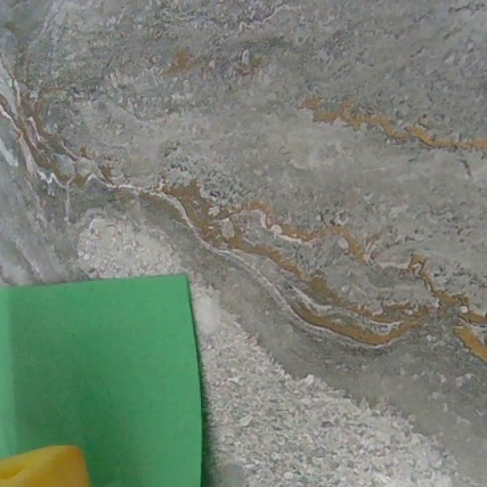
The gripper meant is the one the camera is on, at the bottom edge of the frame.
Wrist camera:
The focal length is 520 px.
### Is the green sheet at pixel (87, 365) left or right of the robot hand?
left

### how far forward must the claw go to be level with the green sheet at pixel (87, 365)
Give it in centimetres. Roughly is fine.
10 centimetres

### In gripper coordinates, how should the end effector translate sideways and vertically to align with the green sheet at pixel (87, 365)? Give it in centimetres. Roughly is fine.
8 centimetres to the left / 5 centimetres down

